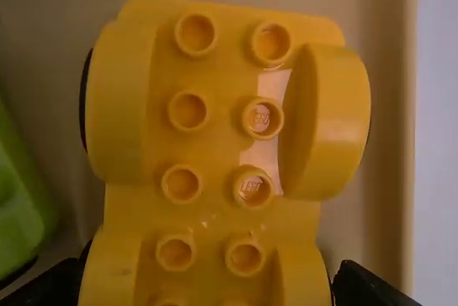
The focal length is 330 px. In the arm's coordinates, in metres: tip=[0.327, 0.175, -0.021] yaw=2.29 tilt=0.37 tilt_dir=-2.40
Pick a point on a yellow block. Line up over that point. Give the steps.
Yellow block: at (228, 113)
Where the gripper would land: (208, 278)
Gap right in the picture ≈ 0.005 m
Gap up in the picture ≈ 0.046 m
Picture right, in the arm's axes = (cos(yaw), sin(yaw)) = (cos(2.29), sin(2.29)) = (-0.659, 0.752)
Picture up, in the arm's axes = (-sin(yaw), cos(yaw)) = (-0.752, -0.659)
Move = gap right · picture right + gap up · picture up = 0.005 · (-0.659, 0.752) + 0.046 · (-0.752, -0.659) = (-0.038, -0.027) m
Goal = tip + move = (0.327, 0.175) + (-0.038, -0.027) = (0.289, 0.148) m
Distance to move = √((-0.038)² + (-0.027)²) = 0.047 m
Lined up before the move (within 0.02 m)? 0.047 ≥ 0.02, so no
